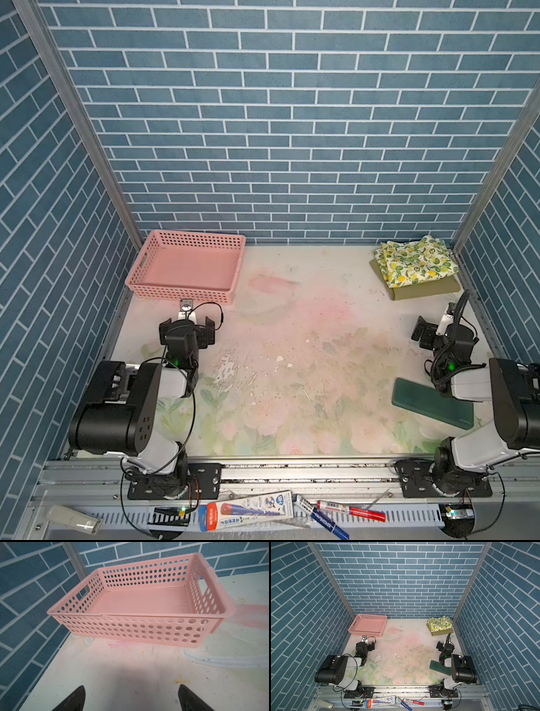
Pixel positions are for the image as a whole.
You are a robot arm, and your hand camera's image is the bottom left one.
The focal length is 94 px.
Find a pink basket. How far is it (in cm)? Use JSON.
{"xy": [145, 615], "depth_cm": 14.5}
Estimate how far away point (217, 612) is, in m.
0.140
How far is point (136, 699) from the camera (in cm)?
15.0
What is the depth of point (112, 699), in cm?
15.5
